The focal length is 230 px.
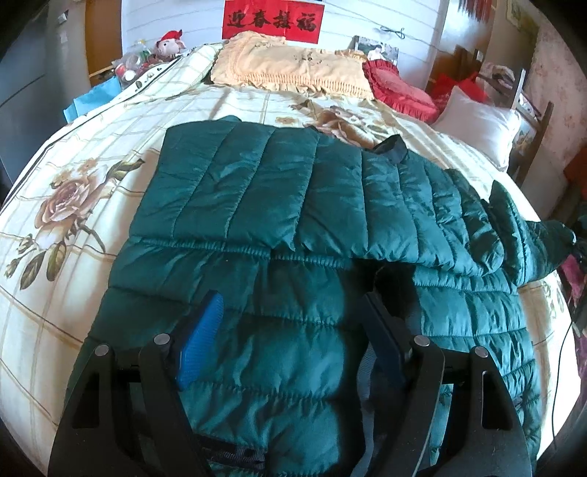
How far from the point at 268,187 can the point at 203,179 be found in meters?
0.06

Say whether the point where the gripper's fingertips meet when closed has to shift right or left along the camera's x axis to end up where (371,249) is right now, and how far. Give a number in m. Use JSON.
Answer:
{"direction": "right", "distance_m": 0.061}

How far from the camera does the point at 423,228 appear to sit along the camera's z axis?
0.18m

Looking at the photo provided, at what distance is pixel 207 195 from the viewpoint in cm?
17.8

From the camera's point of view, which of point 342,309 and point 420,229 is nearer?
point 342,309

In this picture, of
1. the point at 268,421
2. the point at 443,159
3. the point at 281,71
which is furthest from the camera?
the point at 281,71

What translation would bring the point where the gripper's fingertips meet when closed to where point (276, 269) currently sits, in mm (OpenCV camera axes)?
(-10, -14, 31)

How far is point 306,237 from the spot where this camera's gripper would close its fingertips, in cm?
5.1

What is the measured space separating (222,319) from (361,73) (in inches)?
41.93

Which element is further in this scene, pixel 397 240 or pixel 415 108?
pixel 415 108

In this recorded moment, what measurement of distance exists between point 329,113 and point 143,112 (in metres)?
0.48

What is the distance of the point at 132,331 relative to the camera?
120mm

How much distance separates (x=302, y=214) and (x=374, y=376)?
12.7 centimetres

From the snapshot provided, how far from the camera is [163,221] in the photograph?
0.17 metres

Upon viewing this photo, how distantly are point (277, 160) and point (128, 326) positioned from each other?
0.619 ft

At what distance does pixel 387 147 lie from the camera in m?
0.29

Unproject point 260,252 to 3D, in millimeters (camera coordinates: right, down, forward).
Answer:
(-22, 9, 169)

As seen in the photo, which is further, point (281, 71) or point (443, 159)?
point (281, 71)

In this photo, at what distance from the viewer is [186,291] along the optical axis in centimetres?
14.3

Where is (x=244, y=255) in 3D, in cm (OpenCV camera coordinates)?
(-3.4, 1.1, 16.5)

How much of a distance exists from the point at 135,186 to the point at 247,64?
773mm

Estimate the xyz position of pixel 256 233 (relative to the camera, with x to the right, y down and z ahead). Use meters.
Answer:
(-0.024, -0.005, 0.162)

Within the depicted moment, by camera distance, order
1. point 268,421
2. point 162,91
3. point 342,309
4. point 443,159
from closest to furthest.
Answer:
1. point 268,421
2. point 342,309
3. point 443,159
4. point 162,91

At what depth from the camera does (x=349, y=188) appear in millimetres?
192

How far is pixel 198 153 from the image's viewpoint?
201 millimetres

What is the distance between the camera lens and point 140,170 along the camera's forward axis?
27.0 centimetres

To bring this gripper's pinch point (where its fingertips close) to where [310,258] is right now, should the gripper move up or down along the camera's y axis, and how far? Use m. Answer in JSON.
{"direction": "up", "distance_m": 0.021}
